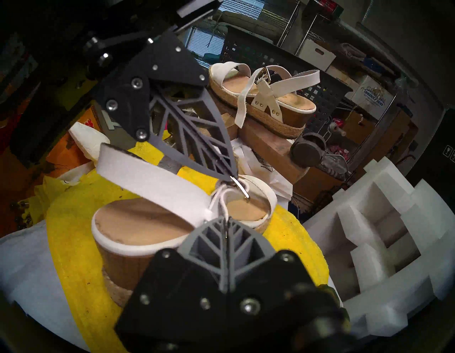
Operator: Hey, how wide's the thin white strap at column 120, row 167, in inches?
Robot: 0.7 inches
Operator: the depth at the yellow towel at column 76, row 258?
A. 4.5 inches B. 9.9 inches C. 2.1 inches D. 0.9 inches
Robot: A
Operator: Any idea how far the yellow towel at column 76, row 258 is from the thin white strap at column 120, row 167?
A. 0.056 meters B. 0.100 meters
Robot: B
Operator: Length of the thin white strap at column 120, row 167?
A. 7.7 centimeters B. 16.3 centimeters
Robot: A
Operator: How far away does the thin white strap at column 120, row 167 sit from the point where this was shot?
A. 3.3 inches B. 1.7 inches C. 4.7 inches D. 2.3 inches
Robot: A
